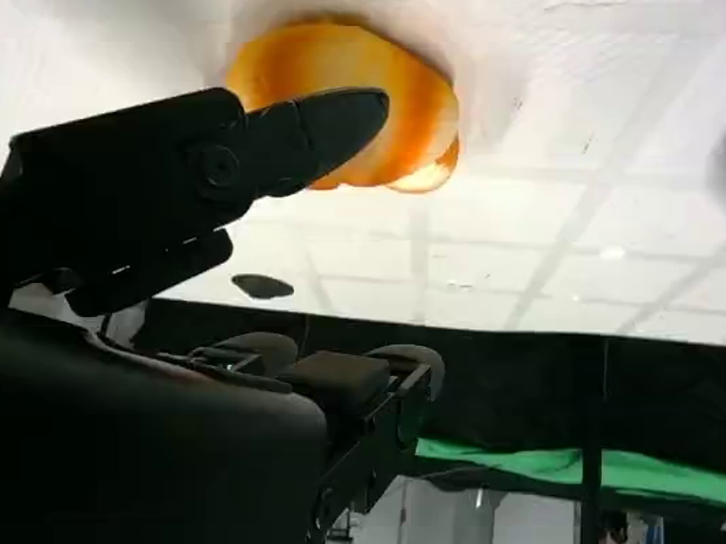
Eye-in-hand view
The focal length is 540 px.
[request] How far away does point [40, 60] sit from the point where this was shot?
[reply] I'd say 22.7 centimeters.
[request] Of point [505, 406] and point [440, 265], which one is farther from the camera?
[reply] Point [505, 406] is the more distant one.
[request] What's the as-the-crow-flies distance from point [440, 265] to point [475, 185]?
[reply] approx 11.6 centimeters
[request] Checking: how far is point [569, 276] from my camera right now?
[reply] Estimated at 37.8 centimeters.
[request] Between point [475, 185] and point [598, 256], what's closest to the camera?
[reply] It's point [475, 185].
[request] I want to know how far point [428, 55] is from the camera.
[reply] Approximately 20.0 centimeters.
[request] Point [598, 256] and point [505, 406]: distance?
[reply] 43.7 centimeters
